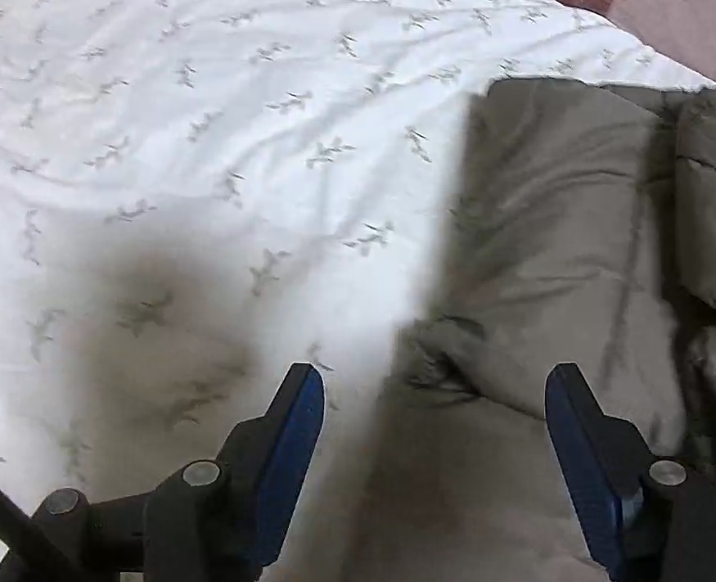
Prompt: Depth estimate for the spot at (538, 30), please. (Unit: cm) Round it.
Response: About 34 centimeters from the camera.

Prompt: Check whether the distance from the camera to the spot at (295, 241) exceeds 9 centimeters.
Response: Yes

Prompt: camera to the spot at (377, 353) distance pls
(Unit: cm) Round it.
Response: Maybe 21 centimeters.

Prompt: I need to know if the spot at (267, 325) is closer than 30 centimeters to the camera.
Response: Yes

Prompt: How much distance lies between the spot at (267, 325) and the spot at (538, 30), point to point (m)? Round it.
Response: Estimated: 0.31 meters.

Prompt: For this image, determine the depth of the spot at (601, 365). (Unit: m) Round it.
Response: It's 0.16 meters away.

